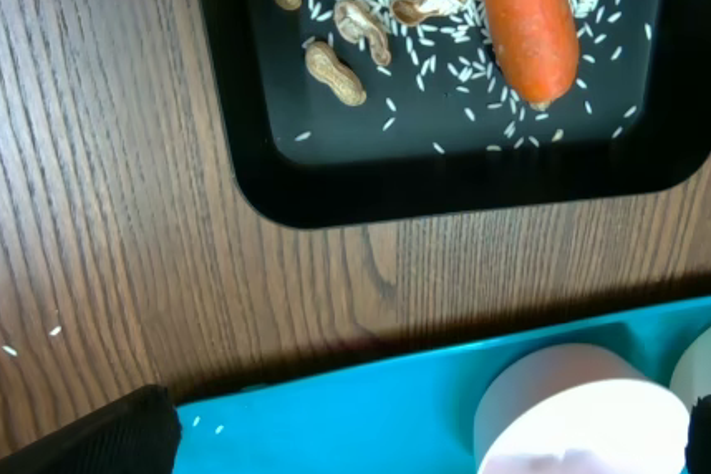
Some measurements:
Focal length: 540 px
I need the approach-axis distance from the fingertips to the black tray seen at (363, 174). Roughly 5.7 inches ahead of the tips.
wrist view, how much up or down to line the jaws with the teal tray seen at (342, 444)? Should be 6.7 inches down.
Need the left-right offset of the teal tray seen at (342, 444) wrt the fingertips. Close to 2.0 inches to the left.
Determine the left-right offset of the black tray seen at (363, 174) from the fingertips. About 1.2 inches to the left.
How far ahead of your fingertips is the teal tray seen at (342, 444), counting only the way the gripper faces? Estimated 5.7 inches.
